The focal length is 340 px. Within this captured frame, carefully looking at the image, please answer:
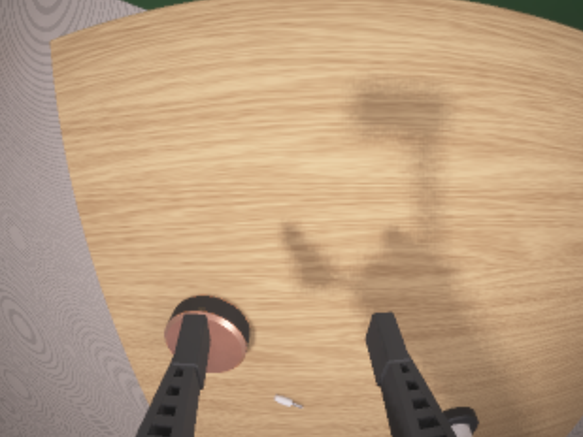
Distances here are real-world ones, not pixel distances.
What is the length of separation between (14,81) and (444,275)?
4.563 feet

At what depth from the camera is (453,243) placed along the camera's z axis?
300 mm

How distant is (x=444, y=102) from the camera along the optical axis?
253 millimetres

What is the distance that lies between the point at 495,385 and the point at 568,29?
44.0cm

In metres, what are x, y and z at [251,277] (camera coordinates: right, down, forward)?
(-0.037, 0.056, 0.319)

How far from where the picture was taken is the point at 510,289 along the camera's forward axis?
0.319 metres

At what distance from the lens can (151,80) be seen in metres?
0.251

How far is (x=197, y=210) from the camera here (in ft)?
0.965

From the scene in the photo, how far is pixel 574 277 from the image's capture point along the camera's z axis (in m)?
0.313

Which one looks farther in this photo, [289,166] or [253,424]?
[253,424]

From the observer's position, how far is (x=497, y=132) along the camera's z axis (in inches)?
10.20

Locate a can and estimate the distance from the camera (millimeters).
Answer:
(223, 330), 302 millimeters

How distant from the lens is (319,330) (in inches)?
13.46

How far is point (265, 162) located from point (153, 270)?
0.157m

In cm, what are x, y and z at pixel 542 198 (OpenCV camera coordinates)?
(25.1, -2.2, 27.9)

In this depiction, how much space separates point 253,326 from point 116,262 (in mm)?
159
